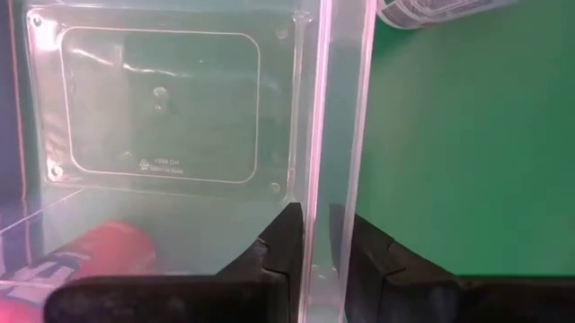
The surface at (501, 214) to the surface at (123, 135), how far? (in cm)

30.9 cm

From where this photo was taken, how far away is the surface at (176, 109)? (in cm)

22.8 cm

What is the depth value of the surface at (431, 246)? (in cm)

23.8 cm

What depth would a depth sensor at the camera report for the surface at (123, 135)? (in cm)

23.2 cm

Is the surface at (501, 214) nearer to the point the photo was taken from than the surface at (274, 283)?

no

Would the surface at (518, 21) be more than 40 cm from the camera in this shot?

no

